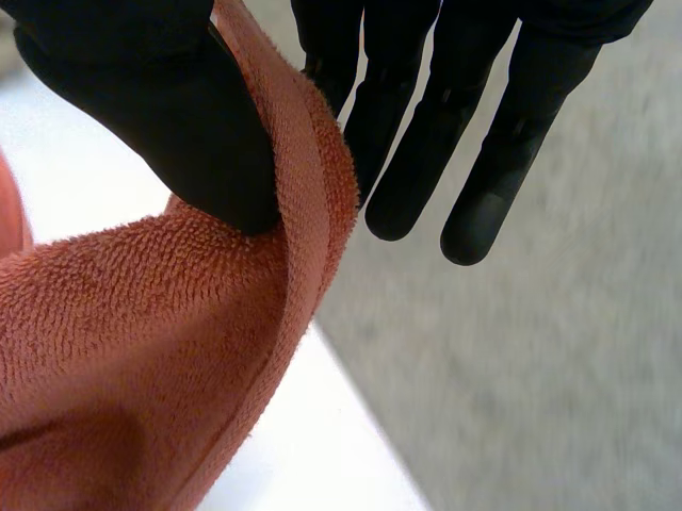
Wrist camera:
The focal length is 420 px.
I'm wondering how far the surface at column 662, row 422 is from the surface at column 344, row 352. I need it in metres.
Straight line: 0.433m.
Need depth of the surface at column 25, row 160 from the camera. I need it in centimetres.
It's about 47.1cm away.
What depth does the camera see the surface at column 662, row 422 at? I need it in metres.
Depth: 0.515m.
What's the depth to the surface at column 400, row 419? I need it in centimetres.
Depth: 64.9cm.
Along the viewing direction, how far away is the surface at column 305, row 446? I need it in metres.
0.482m, roughly.
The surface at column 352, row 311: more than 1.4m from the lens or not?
Nope
